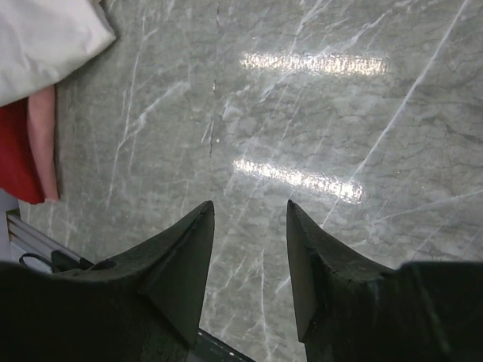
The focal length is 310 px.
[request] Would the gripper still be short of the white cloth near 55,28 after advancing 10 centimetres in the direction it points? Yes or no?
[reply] yes
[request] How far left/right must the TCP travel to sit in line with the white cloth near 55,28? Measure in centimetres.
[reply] I'd say 25.4 centimetres left.
